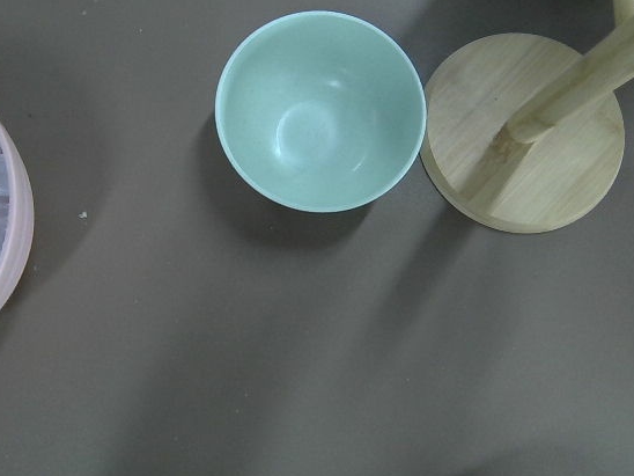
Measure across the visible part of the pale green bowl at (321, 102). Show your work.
Real size ≈ 13.4 cm
Opposite edges: (215, 111), (425, 111)
Apparent size = 425 − 215 = 210 px
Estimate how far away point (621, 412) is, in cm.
36.4
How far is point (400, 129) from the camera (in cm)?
35.5
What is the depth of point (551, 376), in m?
0.368
